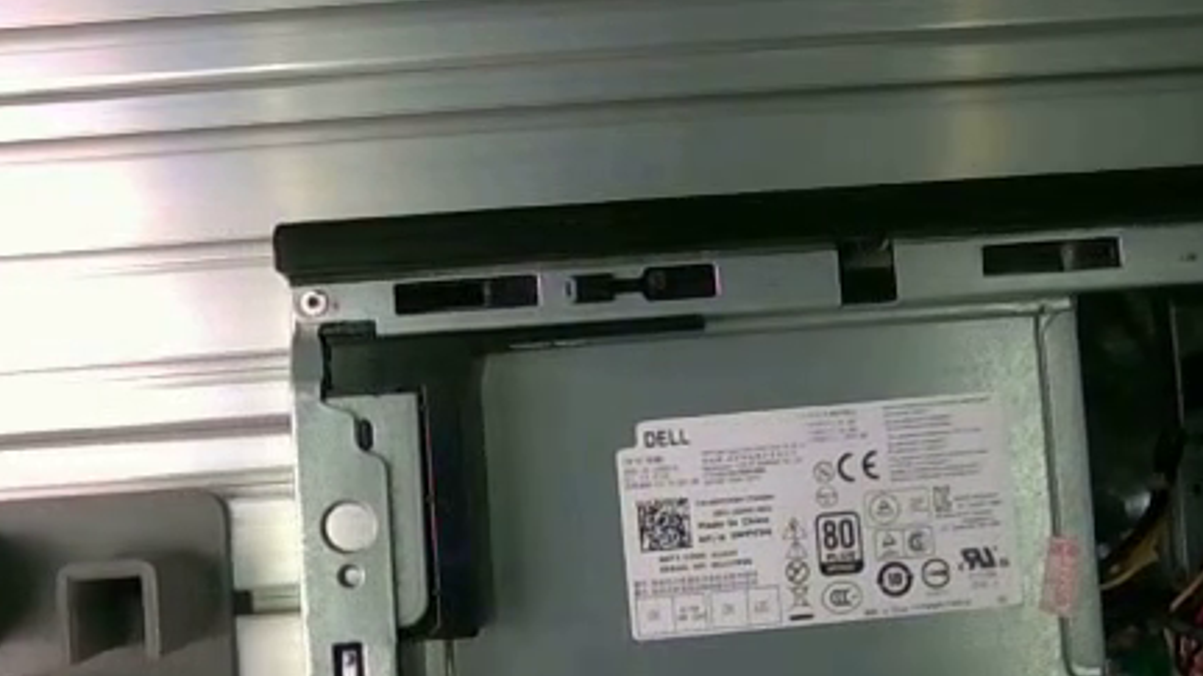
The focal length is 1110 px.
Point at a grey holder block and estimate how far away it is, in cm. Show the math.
Position in the image: (118, 605)
Opposite edges: (60, 614), (215, 603)
Apparent span = sqrt((215 - 60)**2 + (614 - 603)**2) = 155 px
Real span ~ 5.1 cm
Depth = focal length * real span / apparent span = 1110 * 5.1 / 155 = 36.5 cm
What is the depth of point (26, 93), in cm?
37.6
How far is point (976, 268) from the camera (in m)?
0.210
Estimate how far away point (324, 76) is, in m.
0.377
